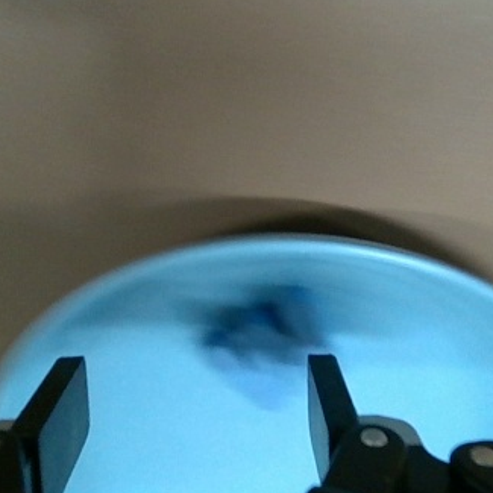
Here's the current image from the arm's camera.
Next target the blurred dark blue letter at 255,329: what gripper-frame move gets the fingertips there? No need to be exact. Write numbers in words.

Right: seventeen millimetres, then up: eight millimetres, then forward: fifteen millimetres.

My fingers vs the blue plate at 475,375: how far apart, left to right? No need to be exact. Write numbers in words.

Right: eighty-three millimetres.

If I'm looking through this camera, how far away is the blue plate at 475,375? No need to be exact. Write numbers in words.

One hundred seventy-six millimetres.

